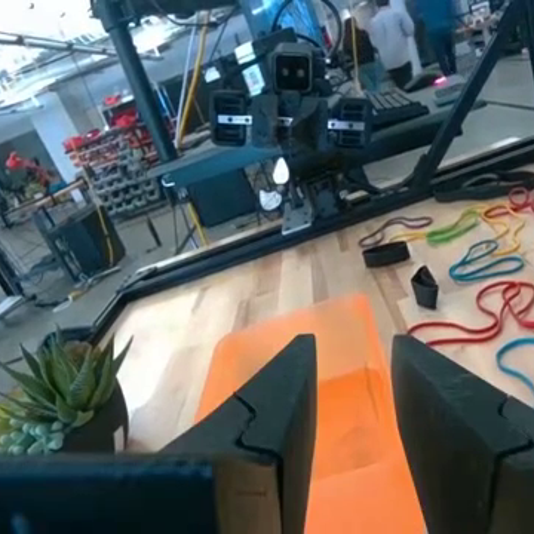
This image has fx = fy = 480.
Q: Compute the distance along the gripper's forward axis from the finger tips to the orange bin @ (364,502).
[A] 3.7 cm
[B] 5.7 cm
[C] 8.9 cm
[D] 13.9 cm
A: [C]
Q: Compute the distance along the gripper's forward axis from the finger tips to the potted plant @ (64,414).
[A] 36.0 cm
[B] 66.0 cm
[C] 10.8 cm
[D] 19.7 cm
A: [D]
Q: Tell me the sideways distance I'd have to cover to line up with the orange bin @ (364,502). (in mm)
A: 16 mm to the right.
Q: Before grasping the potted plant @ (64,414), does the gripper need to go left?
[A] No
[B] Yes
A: [B]
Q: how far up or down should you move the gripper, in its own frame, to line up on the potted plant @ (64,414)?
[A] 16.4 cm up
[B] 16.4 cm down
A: [B]
